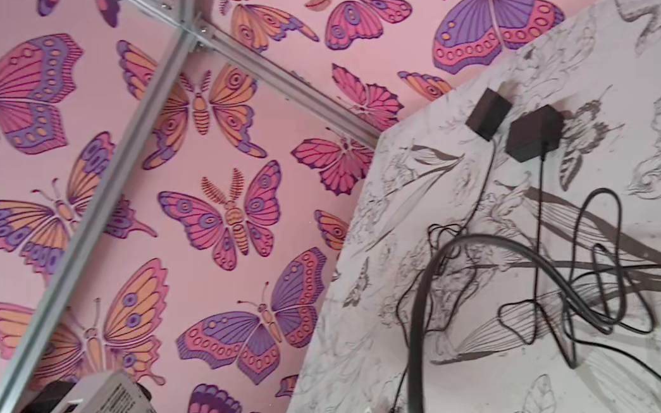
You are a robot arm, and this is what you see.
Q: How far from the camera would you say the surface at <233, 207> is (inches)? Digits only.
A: 33.4
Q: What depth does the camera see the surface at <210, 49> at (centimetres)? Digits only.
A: 86.6
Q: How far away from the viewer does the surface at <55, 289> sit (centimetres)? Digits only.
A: 73.6
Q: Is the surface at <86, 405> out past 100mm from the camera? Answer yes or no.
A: yes
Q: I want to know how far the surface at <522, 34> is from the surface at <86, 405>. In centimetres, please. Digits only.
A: 54.4
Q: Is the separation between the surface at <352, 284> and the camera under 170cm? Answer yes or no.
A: yes
